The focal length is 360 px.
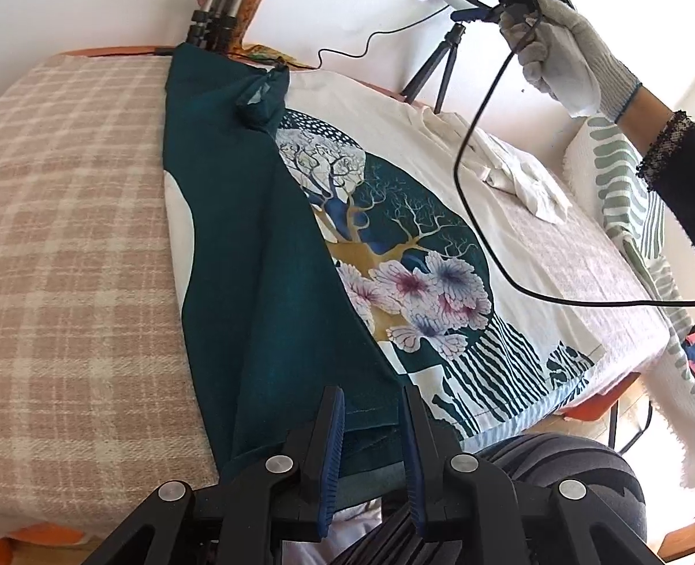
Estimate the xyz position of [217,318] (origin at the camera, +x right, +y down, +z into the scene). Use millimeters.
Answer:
(-66, 17, 171)

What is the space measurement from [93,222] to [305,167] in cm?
18.3

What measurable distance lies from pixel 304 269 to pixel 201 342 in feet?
0.24

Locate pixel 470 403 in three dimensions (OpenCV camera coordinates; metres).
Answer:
(0.075, 0.074, 0.201)

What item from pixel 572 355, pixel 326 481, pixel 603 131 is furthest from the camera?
pixel 603 131

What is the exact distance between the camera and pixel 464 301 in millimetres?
260

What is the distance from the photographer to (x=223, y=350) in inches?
6.37

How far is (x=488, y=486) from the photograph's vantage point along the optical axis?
6.3 cm

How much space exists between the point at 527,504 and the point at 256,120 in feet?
1.14

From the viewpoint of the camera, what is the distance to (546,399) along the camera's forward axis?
0.23 metres

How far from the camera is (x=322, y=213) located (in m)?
0.26

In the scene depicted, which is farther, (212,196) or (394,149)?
(394,149)

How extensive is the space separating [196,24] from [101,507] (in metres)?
0.60

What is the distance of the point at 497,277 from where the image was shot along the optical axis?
1.006 ft

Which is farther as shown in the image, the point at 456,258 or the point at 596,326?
the point at 596,326

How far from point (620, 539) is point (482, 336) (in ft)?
0.69

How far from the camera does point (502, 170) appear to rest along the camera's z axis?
0.47m

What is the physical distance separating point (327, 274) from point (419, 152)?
1.022 feet

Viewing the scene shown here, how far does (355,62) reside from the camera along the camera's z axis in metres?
0.59

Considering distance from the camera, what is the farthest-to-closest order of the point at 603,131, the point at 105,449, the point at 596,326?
the point at 603,131 > the point at 596,326 > the point at 105,449

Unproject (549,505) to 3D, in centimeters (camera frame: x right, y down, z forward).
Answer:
(4.5, 5.0, 5.9)

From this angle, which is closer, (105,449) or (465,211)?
(105,449)

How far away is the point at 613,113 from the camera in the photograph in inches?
9.68
